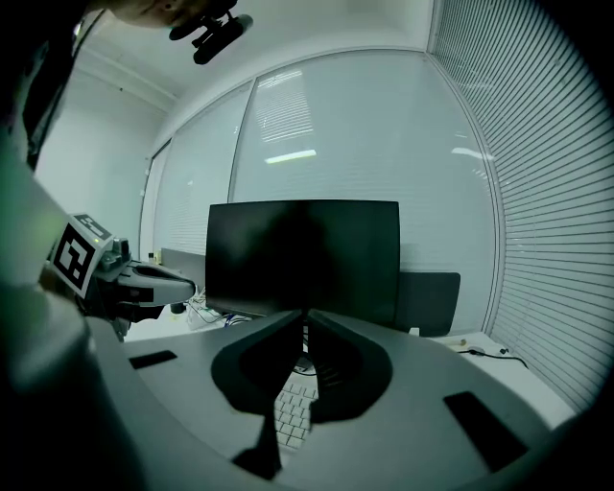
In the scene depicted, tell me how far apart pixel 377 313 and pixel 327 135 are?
0.713 meters

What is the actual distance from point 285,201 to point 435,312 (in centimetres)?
61.4

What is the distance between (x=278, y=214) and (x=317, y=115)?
1.912ft

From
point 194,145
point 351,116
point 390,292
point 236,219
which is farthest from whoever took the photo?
point 194,145

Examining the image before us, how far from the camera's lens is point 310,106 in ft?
1.956

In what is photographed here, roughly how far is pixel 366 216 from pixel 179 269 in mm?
1229

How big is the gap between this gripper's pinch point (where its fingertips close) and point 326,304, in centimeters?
30.3

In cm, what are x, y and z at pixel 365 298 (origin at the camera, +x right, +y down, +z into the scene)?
(15.8, 15.6, 36.5)

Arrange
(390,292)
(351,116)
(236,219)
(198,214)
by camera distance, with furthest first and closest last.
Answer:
(198,214)
(351,116)
(236,219)
(390,292)

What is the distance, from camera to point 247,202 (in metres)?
0.434

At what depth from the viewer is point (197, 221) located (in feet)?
2.712

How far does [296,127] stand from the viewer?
61.8 cm

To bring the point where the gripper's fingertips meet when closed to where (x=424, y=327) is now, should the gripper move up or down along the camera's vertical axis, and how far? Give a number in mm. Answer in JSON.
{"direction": "down", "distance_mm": 246}

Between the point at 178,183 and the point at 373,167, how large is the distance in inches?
56.87

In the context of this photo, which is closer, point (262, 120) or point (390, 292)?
point (390, 292)

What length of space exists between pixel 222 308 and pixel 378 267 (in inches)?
20.02

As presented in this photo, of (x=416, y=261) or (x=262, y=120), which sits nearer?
(x=416, y=261)

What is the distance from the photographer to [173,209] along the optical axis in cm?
95.8

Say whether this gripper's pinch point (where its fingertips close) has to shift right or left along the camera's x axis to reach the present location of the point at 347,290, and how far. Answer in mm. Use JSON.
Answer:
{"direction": "right", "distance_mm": 117}

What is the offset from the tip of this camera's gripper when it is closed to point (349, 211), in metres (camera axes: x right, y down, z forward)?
(0.124, -0.136, 0.281)

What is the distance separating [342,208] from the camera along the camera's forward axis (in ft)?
1.281

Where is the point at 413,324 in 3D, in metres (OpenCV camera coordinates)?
(0.364, 0.286, 0.393)

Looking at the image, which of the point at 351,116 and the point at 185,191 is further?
the point at 185,191

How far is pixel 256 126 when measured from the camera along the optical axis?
27.99 inches

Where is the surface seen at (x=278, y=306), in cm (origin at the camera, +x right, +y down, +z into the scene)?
(-8.2, 18.8, 39.5)

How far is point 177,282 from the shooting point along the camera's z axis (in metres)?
0.143

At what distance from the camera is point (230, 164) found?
749mm
